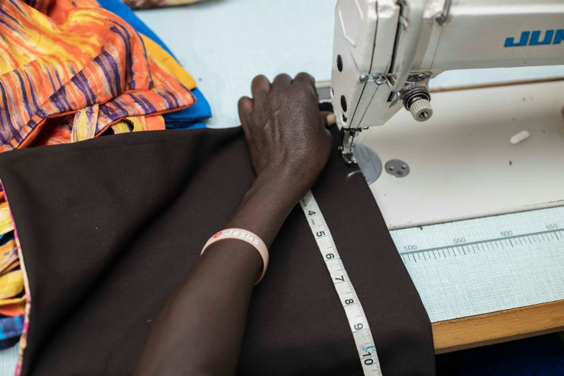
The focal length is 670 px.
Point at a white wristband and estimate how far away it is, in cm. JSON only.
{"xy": [245, 238], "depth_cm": 60.2}
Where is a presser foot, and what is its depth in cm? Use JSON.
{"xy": [348, 145], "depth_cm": 71.2}
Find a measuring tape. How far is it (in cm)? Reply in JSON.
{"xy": [343, 286], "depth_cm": 63.1}
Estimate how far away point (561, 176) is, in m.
0.737
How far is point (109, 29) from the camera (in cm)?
73.1
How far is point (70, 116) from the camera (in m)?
0.694
